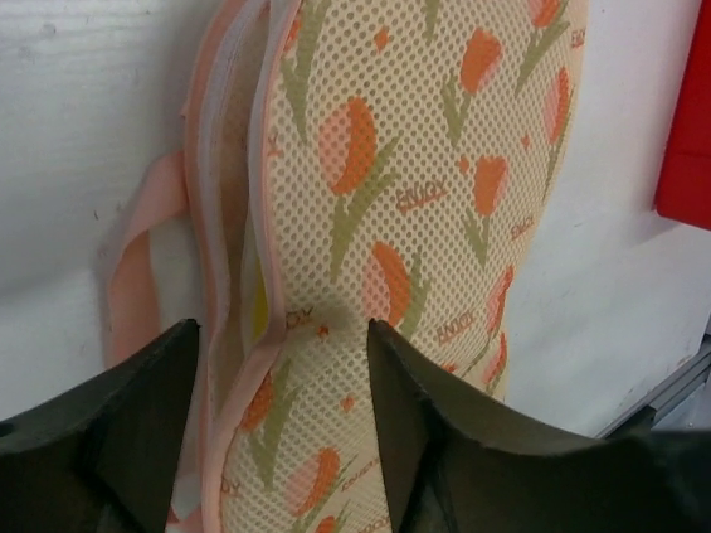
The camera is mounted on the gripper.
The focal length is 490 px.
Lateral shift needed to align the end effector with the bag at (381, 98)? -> right: 28 mm
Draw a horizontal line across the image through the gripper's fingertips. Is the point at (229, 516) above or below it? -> below
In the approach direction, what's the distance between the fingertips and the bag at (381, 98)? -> 51 mm
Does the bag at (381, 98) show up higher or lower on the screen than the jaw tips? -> higher
